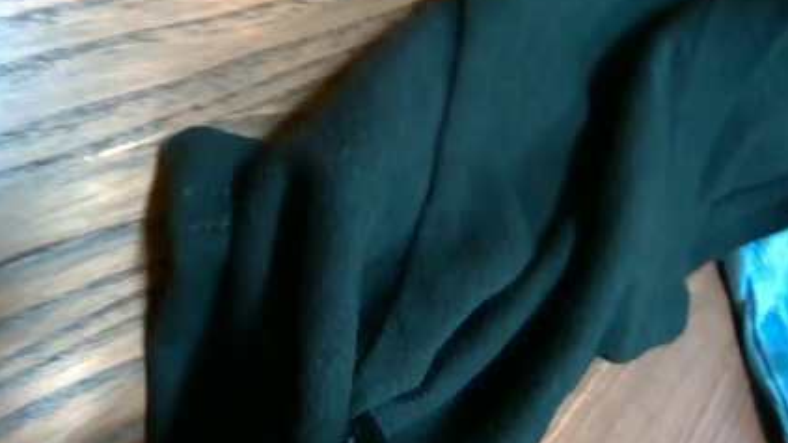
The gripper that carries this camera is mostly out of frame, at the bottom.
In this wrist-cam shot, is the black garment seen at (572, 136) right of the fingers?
yes

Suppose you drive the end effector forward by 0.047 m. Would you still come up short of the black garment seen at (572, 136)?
yes

